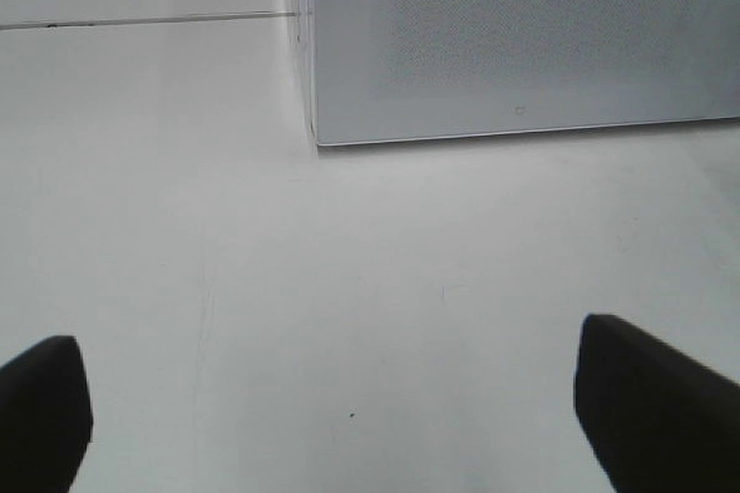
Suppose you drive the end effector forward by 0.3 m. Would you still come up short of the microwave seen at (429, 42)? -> yep
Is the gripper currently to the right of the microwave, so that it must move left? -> nope
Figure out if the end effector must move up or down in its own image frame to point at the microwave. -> up
